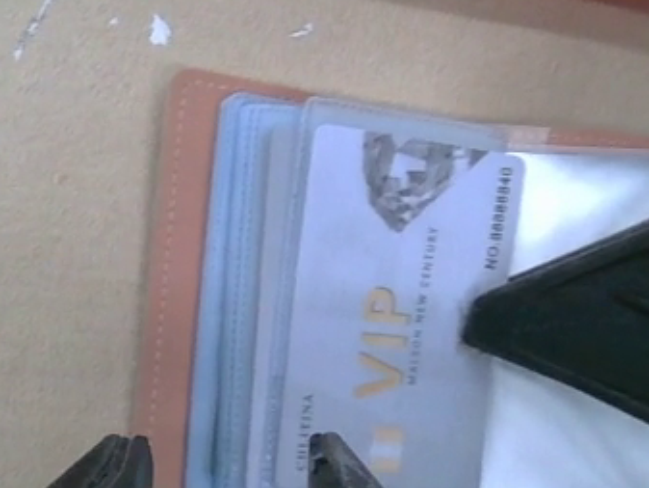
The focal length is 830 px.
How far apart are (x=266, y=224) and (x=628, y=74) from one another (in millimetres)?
126

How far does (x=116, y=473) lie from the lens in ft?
0.378

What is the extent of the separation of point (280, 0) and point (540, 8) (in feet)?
0.255

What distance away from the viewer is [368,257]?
199 mm

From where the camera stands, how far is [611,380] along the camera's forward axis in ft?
0.617

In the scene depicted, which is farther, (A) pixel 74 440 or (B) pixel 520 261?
(B) pixel 520 261

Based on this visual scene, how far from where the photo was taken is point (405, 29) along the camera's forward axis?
0.226 meters

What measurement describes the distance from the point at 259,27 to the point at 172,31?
2.2 cm

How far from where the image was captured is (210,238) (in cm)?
19.8

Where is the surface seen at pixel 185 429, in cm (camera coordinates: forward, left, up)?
(19.2, 3.3, -4.4)

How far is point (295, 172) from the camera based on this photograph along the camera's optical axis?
0.639 ft

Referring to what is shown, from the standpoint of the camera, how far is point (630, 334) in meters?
0.186

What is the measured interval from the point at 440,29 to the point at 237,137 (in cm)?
7.1

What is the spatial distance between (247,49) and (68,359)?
0.087 m

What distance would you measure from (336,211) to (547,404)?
0.245ft

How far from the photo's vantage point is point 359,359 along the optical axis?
0.654 ft

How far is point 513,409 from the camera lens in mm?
211

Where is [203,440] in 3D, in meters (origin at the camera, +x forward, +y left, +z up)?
(0.193, 0.029, -0.047)

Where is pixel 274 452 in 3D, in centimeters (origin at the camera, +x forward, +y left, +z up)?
(19.3, 1.2, -4.9)

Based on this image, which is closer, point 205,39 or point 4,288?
point 4,288

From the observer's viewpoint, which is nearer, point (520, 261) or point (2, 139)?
point (2, 139)
